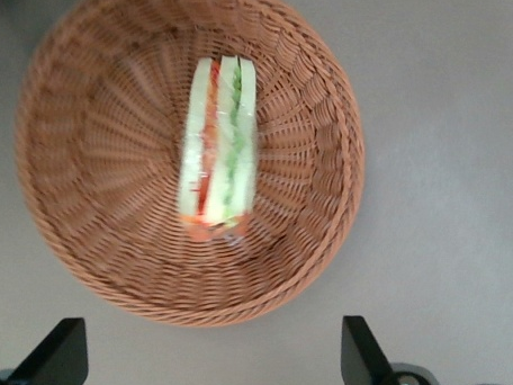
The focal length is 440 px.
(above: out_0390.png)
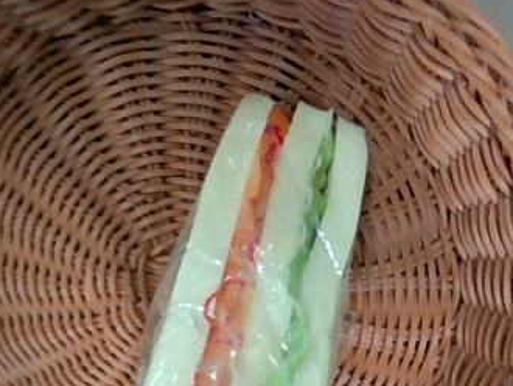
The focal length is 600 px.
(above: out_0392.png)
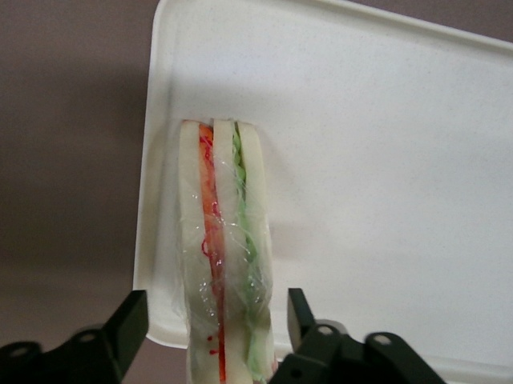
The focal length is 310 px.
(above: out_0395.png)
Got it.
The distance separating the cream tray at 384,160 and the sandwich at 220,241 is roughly 0.131 m.
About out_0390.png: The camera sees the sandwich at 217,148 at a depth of 0.302 m.
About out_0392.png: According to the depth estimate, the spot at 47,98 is 0.258 m from the camera.
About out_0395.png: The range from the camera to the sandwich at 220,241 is 0.170 m.
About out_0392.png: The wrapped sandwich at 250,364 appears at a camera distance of 0.154 m.
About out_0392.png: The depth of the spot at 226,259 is 0.170 m.
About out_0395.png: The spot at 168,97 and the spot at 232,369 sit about 0.163 m from each other.
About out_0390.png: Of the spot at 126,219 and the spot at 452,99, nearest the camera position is the spot at 452,99.
